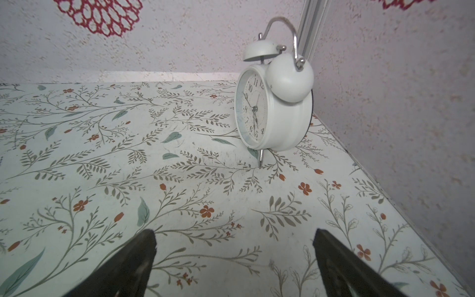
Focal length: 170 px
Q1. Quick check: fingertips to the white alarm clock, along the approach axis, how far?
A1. about 115 mm

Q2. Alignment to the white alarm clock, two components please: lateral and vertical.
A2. right 41 mm and up 50 mm

